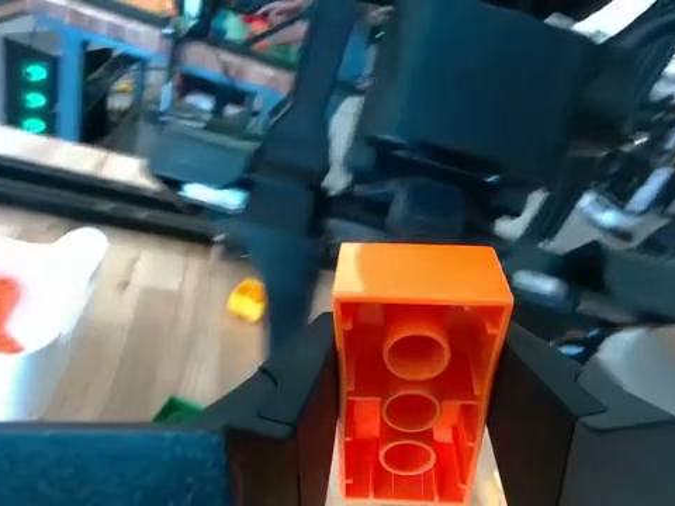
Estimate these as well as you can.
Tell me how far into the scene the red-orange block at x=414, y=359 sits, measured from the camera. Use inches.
3.6 in
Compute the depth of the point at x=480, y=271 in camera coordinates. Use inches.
3.4 in
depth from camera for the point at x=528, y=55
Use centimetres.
14.0 cm
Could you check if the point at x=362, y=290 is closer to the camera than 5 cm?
no
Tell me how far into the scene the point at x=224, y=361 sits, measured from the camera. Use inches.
15.8 in
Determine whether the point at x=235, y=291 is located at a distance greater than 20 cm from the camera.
yes
